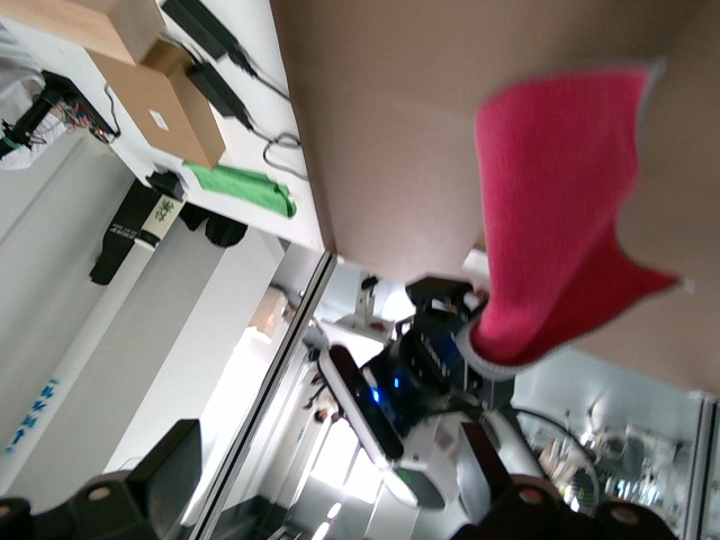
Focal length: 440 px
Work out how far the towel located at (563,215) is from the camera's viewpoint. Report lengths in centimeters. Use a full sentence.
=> The towel located at (563,215) sits 35.2 cm from the camera.
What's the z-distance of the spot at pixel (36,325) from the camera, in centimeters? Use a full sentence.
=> The camera is separated from the spot at pixel (36,325) by 234.4 cm.
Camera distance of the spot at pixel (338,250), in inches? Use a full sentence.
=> The distance from the camera to the spot at pixel (338,250) is 52.1 in.
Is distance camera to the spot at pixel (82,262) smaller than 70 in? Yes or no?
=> no
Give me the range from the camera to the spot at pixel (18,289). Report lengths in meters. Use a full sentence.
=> From the lens, the spot at pixel (18,289) is about 2.180 m away.
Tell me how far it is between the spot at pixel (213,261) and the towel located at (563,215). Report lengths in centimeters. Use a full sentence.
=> Taking depth into account, the spot at pixel (213,261) and the towel located at (563,215) are 250.9 cm apart.
